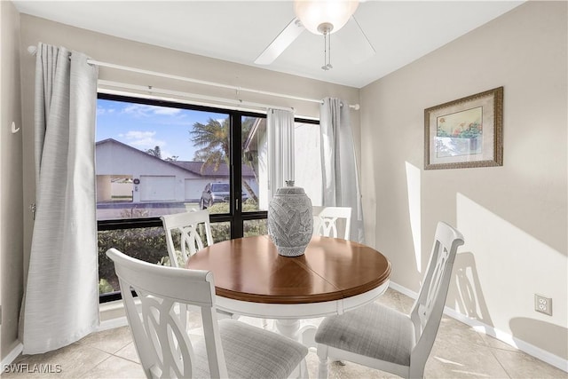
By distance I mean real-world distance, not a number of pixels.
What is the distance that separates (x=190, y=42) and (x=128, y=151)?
1109 mm

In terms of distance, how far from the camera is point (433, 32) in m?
2.25

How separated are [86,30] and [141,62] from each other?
42cm

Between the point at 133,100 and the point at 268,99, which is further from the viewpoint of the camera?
the point at 268,99

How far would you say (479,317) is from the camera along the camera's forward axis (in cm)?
222

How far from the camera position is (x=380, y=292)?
3.82ft

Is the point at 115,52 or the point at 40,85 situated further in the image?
the point at 115,52

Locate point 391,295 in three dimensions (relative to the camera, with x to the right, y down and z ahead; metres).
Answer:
(1.16, 1.13, 2.90)

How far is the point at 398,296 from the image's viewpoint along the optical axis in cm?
288

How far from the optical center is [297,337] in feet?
5.20

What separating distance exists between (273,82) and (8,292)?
2.77 m

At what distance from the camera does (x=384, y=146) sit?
3.12m

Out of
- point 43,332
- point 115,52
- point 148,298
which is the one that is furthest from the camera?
point 115,52

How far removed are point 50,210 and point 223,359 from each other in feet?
6.20

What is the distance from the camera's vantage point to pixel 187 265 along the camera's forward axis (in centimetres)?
135

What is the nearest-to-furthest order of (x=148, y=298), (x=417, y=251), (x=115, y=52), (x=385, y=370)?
(x=148, y=298)
(x=385, y=370)
(x=115, y=52)
(x=417, y=251)

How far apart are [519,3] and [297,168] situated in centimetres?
226

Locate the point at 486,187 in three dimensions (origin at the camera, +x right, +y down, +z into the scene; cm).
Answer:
(162, -1, 216)

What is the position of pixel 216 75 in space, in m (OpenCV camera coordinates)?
(-0.66, -1.12, 2.63)

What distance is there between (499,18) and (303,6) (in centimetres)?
179

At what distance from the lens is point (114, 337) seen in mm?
2100

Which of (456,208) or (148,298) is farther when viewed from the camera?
(456,208)

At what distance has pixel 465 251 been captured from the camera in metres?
2.32
